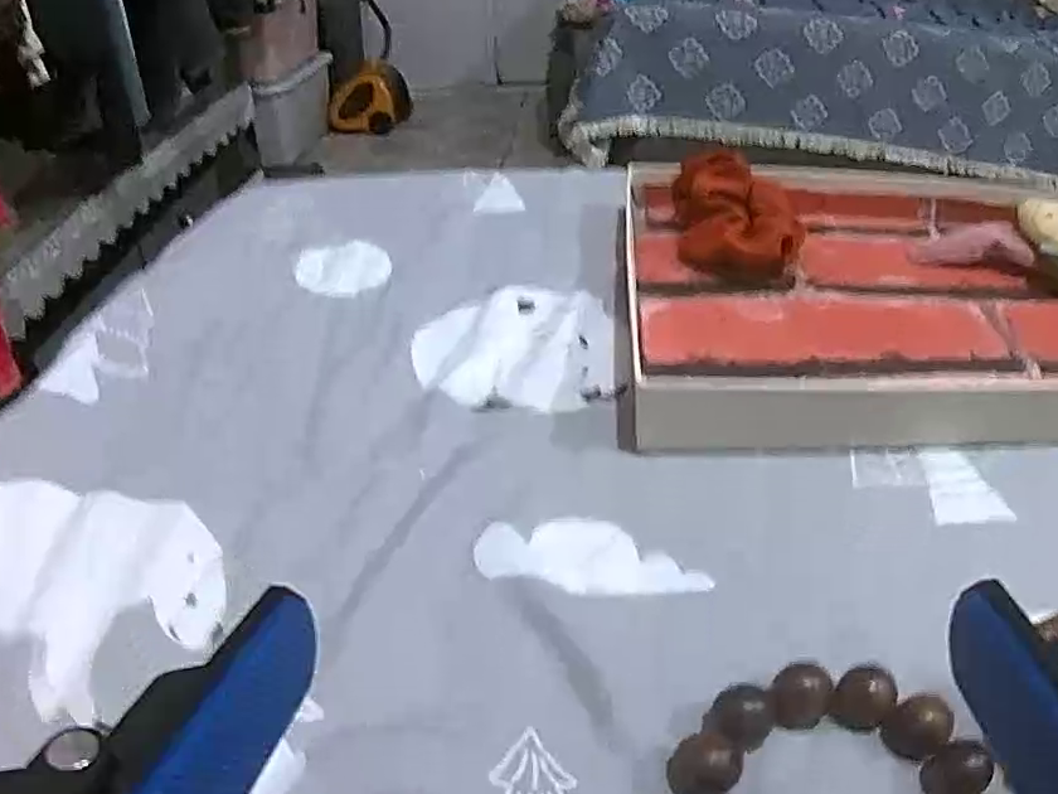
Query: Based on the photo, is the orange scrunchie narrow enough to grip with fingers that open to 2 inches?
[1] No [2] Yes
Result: 1
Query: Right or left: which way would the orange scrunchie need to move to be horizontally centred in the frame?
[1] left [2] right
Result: 1
